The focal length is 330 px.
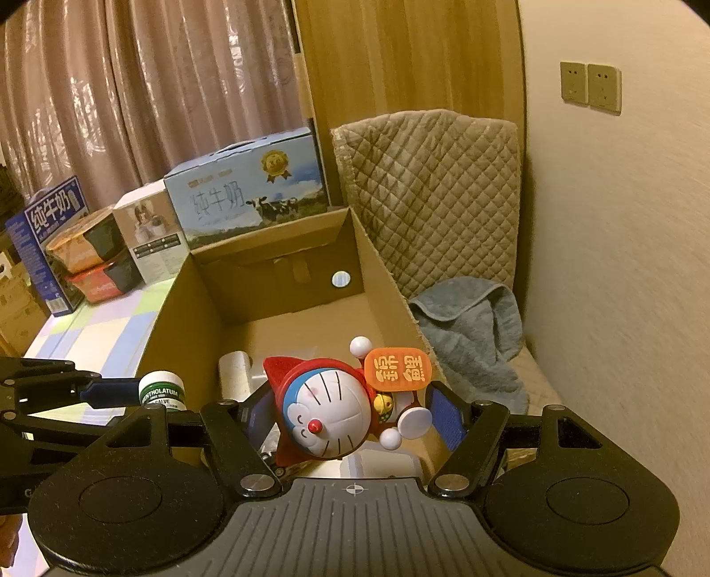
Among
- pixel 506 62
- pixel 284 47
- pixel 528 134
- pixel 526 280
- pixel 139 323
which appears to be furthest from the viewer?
pixel 284 47

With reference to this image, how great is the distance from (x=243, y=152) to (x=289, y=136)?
3.19 inches

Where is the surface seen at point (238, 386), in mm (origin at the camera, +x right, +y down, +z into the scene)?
(-125, 86, 338)

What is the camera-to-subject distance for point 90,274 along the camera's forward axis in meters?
0.510

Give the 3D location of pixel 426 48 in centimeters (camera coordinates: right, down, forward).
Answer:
(14.8, -52.7, 51.5)

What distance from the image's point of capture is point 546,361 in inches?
31.15

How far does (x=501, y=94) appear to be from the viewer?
0.581 metres

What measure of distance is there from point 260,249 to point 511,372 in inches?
21.07

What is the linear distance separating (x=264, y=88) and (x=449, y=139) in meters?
1.001

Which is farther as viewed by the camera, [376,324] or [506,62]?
[506,62]

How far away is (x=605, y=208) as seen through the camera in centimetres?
47.0

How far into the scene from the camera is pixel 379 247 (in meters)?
0.688

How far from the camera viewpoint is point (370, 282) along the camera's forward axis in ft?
1.236

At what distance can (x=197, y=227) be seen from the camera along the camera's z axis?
0.537 m

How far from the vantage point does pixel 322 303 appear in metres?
0.448

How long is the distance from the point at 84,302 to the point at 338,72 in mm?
750

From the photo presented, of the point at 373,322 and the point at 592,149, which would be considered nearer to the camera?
the point at 373,322

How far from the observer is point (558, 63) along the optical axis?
1.426 ft

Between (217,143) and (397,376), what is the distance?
4.881 ft

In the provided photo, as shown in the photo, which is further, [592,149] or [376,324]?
[592,149]

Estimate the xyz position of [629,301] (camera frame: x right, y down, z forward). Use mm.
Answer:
(505, -10, 454)

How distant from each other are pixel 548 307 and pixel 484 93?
544mm

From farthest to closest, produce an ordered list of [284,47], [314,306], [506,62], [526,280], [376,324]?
[284,47], [526,280], [506,62], [314,306], [376,324]
